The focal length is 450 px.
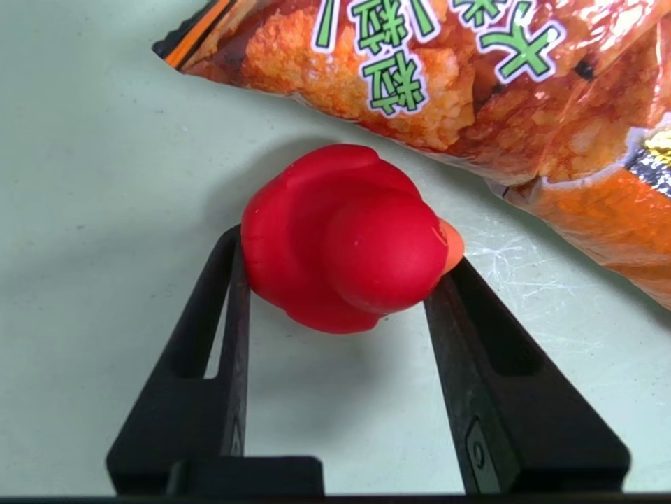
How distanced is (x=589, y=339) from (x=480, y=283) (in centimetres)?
5.9

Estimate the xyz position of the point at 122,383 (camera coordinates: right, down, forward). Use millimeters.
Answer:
(-63, 39, 128)

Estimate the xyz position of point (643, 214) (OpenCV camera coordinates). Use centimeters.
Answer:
(6.3, -0.8, 9.7)

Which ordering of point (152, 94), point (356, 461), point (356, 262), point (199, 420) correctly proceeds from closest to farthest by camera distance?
point (199, 420), point (356, 262), point (152, 94), point (356, 461)

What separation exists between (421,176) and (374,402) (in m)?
0.069

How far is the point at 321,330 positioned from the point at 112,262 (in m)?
0.062

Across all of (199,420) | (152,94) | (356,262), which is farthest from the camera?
(152,94)

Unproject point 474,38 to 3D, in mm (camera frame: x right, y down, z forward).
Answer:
(23, -35, 76)

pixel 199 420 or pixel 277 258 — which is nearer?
pixel 199 420

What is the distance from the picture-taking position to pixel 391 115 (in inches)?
3.39

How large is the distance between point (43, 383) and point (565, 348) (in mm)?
158

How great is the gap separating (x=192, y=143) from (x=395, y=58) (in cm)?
6.7

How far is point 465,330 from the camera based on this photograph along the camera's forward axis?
3.96 inches

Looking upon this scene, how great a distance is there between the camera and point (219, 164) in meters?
0.124

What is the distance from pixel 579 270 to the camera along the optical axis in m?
0.142

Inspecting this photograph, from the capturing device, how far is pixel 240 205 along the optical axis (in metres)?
0.126

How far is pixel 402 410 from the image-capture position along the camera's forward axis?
0.141 metres

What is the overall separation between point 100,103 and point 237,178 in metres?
0.042

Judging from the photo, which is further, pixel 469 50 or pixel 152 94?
pixel 152 94

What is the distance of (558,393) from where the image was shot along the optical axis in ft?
0.277

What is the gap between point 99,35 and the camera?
0.377ft

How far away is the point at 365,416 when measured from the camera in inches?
5.50

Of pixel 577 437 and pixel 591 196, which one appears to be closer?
pixel 577 437
